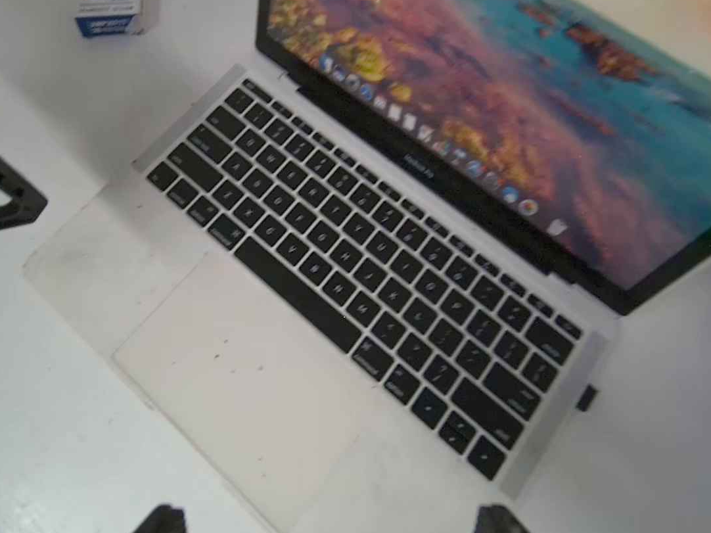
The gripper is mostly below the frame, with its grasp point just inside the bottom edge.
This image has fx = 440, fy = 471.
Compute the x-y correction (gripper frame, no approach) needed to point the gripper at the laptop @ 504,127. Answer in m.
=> 0.098 meters to the right, 0.047 meters up
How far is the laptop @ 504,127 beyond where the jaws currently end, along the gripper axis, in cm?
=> Approx. 19.2 centimeters
